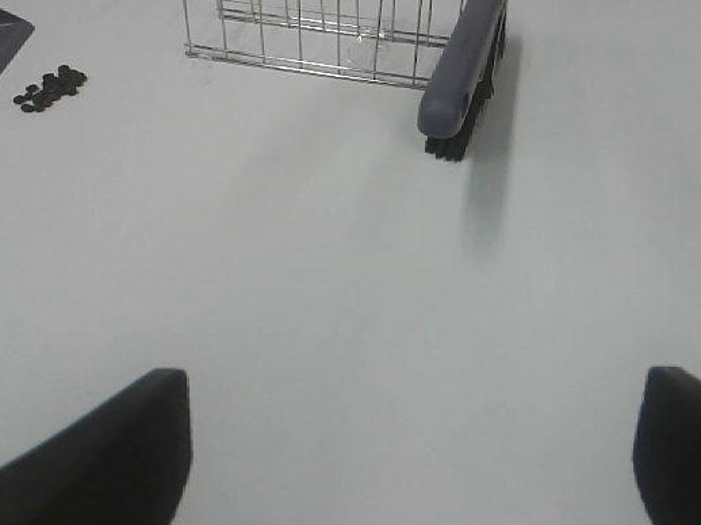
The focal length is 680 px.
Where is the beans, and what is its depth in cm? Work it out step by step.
Position in the image: (49, 88)
Edge pixels: (20, 107), (81, 72)
Apparent size = sqrt((81 - 20)^2 + (107 - 72)^2) = 70 px
Actual size ≈ 6.2 cm
Distance from the camera = focal length * actual size / apparent size = 680 * 6.2 / 70 = 60.2 cm
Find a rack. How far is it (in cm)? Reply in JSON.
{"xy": [321, 12], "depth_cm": 72.3}
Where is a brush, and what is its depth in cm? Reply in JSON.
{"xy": [464, 52], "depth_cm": 46.0}
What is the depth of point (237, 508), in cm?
35.5
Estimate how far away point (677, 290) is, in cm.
48.1
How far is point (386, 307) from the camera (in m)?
0.453
